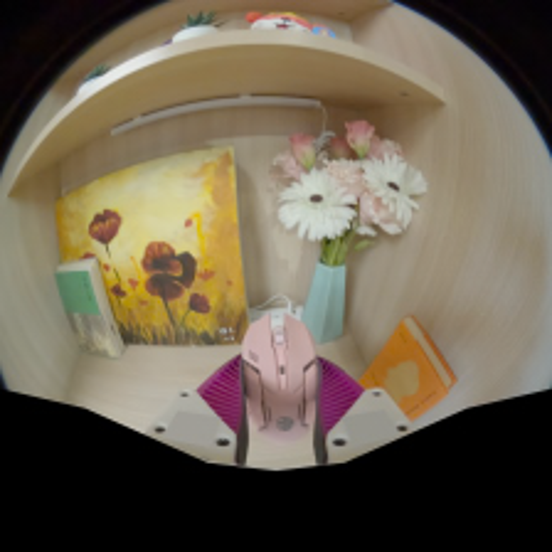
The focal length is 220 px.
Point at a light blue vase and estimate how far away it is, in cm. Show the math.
Position in the image: (324, 306)
Opposite edges: (306, 301), (343, 301)
Span in the image = 343 - 306 = 37 px
True span ≈ 7.1 cm
Distance from the camera = focal length · true span / span in the image = 220 · 7.1 / 37 = 42.2 cm
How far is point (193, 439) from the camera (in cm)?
6.0
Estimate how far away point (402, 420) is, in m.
0.065
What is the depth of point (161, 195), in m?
0.323
